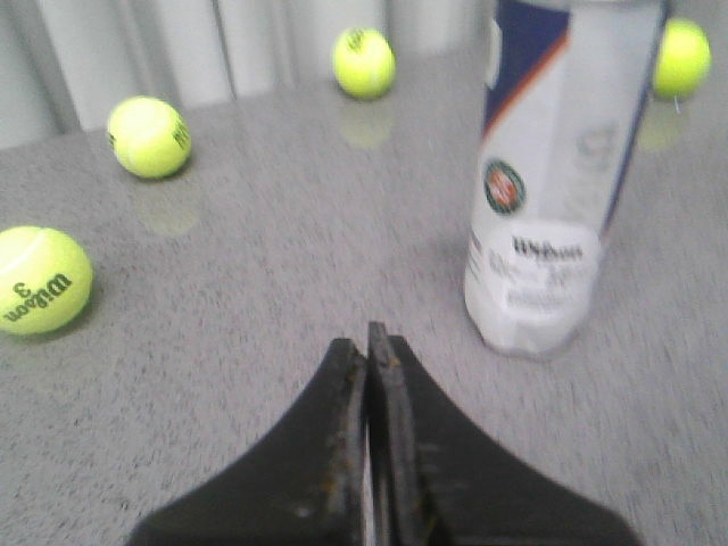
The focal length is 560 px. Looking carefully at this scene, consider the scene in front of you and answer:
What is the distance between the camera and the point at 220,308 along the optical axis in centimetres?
38.0

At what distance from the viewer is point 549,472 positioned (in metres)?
0.28

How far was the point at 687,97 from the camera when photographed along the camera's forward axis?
57.3cm

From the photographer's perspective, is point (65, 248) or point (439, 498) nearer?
point (439, 498)

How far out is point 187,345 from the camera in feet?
1.17

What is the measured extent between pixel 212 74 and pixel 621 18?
49.4 cm

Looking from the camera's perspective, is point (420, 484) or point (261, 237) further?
point (261, 237)

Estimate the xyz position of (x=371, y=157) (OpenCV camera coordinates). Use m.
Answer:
(0.006, -0.084, 0.520)

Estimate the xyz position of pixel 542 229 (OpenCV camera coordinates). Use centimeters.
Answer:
(8.7, -0.9, 27.4)

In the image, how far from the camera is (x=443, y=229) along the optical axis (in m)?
0.43

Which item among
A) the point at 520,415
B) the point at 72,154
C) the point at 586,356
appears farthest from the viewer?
the point at 72,154

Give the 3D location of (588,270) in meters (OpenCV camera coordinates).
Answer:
(0.118, 0.012, 0.295)

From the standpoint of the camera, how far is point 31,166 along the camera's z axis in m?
0.53

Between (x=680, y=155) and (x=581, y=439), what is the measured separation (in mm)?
318

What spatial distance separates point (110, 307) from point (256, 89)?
0.34 meters

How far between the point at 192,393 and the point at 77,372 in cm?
7.7

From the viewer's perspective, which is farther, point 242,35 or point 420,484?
point 242,35

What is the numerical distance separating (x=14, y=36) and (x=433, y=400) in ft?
1.90

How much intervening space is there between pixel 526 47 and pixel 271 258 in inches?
9.92

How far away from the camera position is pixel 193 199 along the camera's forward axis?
481mm

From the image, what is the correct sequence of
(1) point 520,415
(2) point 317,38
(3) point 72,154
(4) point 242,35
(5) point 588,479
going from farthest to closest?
(2) point 317,38, (4) point 242,35, (3) point 72,154, (1) point 520,415, (5) point 588,479

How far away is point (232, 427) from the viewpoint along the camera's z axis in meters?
0.31

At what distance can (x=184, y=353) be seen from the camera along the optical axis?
1.153 feet
